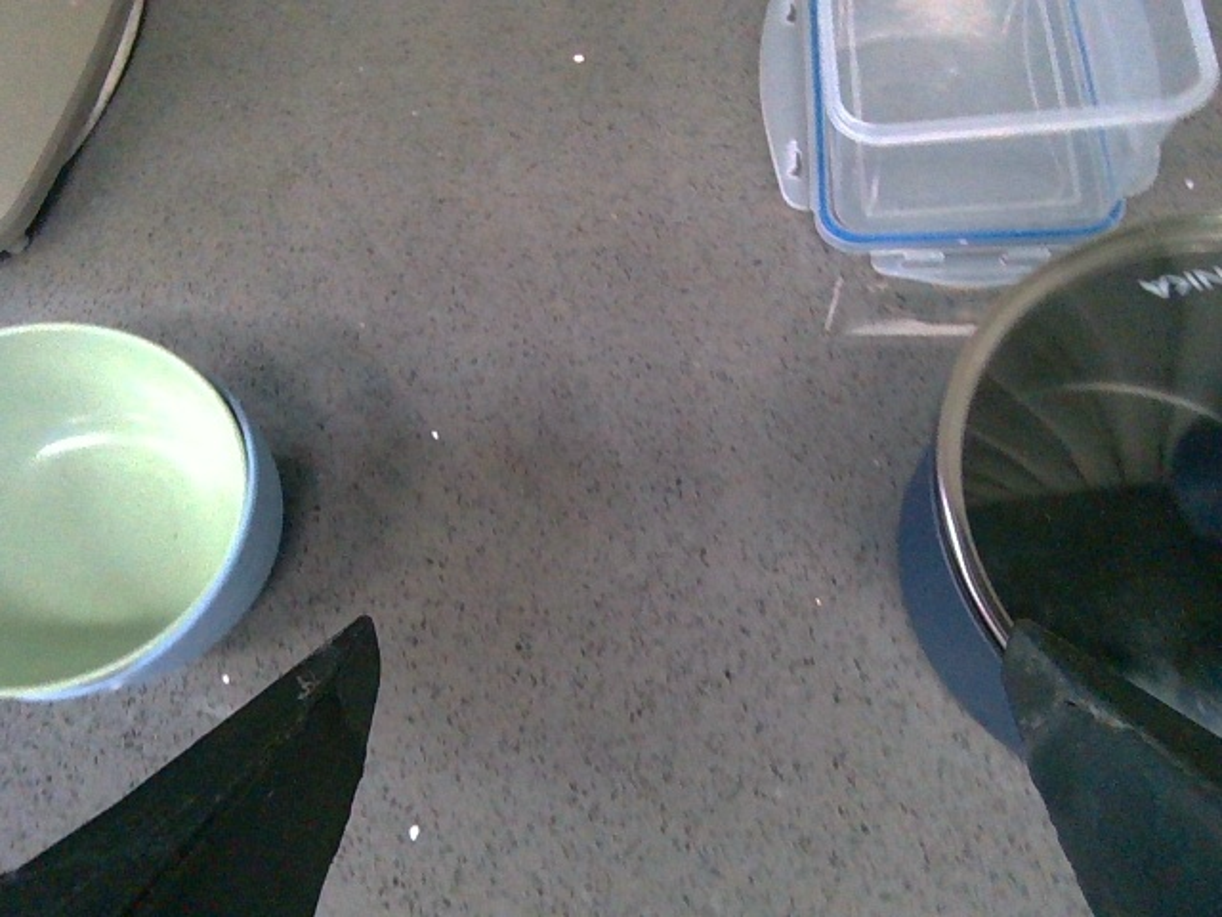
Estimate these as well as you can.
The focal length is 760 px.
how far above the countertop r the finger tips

19 cm

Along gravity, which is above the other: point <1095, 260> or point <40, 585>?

Point <1095, 260>

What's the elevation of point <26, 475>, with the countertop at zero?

5 cm

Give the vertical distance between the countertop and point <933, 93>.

0 cm

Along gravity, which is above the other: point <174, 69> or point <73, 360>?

Point <73, 360>

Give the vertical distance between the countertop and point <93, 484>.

3 cm

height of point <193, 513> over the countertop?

2 cm

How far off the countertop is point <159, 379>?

6 cm

